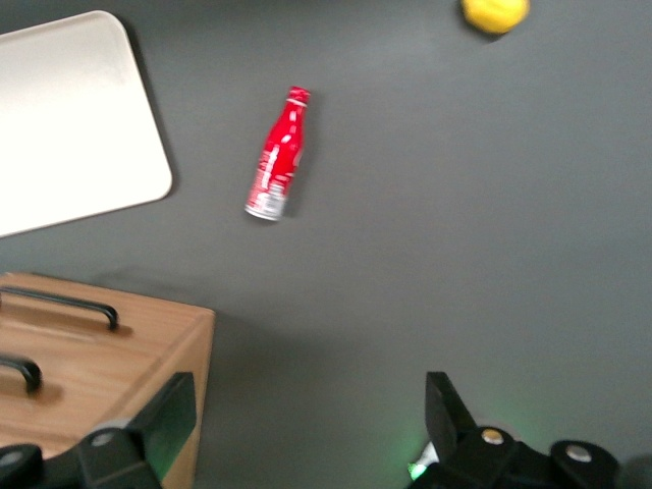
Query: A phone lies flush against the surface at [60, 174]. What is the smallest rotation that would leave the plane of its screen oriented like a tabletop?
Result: Approximately 0°
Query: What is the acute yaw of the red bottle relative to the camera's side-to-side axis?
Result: Approximately 71°
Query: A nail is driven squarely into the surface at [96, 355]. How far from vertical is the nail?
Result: Approximately 90°
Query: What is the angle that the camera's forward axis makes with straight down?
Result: Approximately 13°
